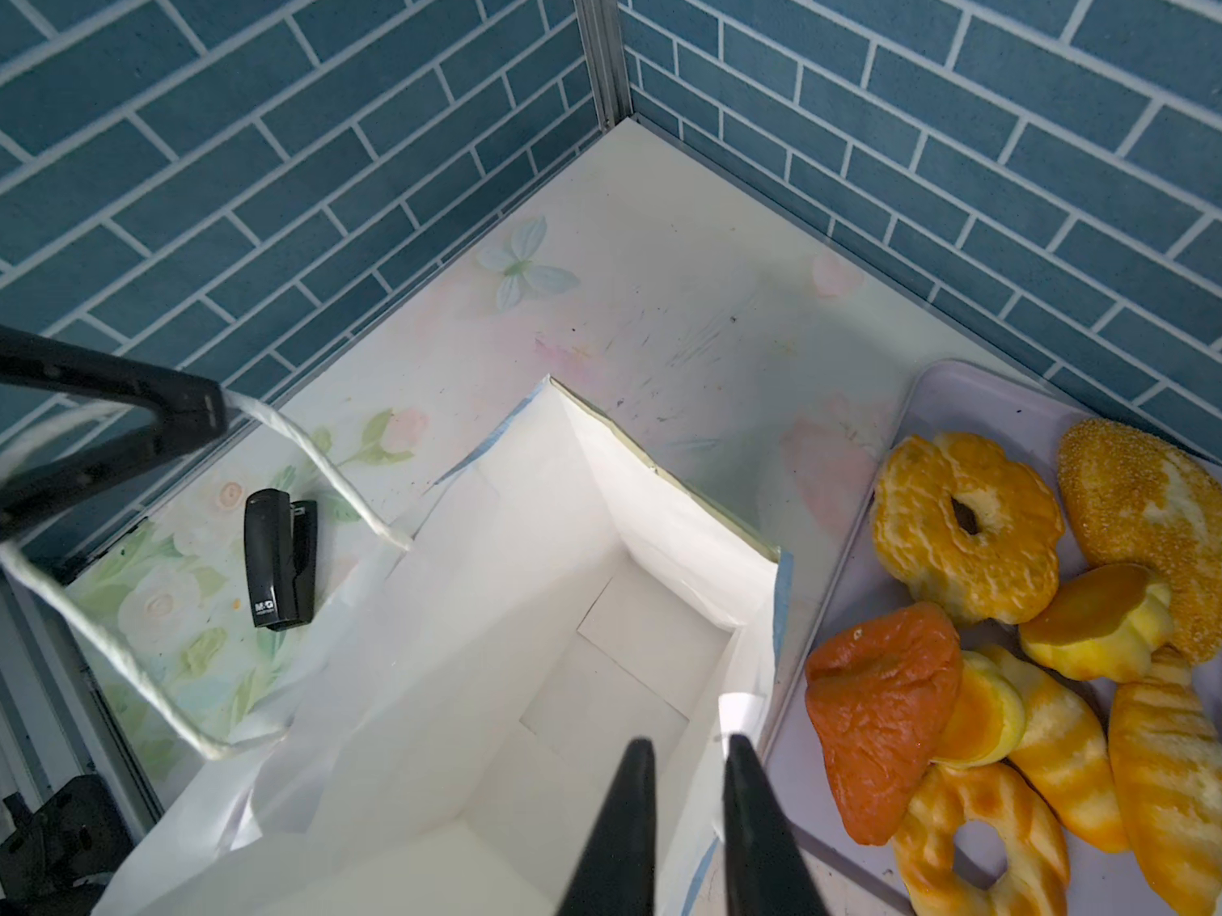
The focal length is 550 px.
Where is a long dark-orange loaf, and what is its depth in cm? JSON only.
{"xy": [886, 668], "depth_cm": 34.5}
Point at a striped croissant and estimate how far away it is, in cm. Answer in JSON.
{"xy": [1177, 772], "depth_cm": 32.4}
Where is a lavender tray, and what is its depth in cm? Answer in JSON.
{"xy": [961, 398], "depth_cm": 46.5}
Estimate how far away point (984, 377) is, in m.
0.470
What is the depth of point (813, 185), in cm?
53.9
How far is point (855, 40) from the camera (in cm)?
41.3
